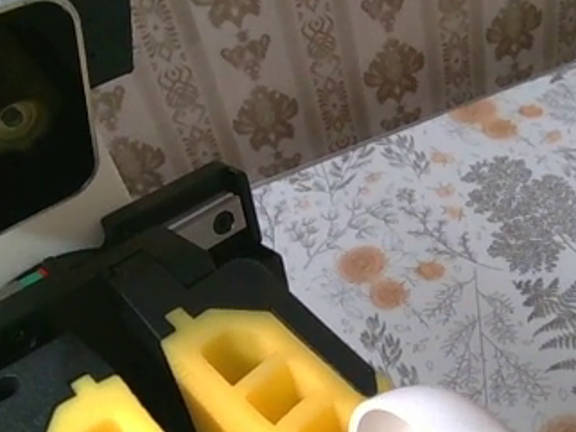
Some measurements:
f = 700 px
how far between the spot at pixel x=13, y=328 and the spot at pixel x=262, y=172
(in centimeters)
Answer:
Close to 62.1 centimeters.
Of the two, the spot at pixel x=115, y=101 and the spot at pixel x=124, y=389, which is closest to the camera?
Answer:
The spot at pixel x=124, y=389 is nearer.
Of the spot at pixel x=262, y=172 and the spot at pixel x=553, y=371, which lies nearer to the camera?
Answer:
Should be the spot at pixel x=553, y=371.
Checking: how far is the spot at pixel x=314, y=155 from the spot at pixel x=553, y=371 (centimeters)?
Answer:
Looks like 38.4 centimeters.
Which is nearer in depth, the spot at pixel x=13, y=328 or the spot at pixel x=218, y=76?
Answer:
It looks like the spot at pixel x=13, y=328 is nearer.
